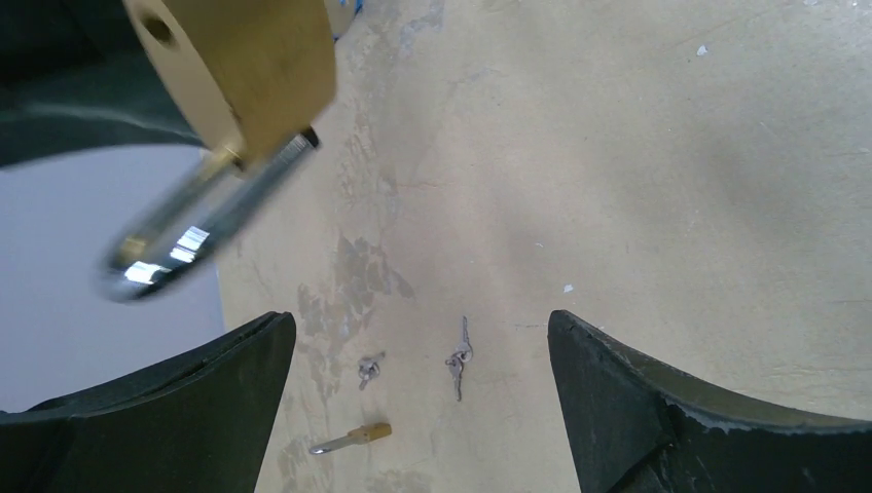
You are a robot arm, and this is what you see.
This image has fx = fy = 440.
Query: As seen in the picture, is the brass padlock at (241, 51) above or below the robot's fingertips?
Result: Above.
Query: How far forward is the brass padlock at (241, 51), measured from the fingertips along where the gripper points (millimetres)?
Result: 10 millimetres.
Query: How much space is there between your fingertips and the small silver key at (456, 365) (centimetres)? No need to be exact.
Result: 22 centimetres.
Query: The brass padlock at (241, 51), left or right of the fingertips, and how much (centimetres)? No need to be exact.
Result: Left 3 centimetres.
